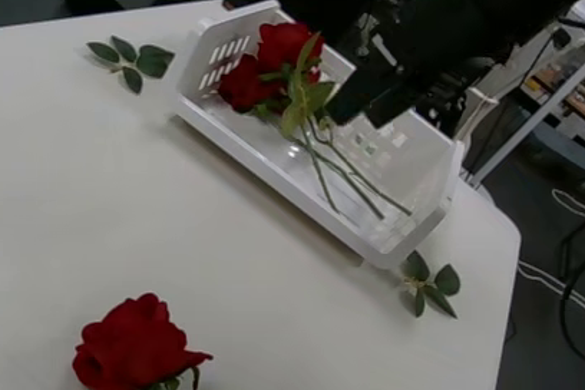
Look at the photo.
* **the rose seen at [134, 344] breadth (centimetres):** 8
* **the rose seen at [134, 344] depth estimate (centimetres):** 39
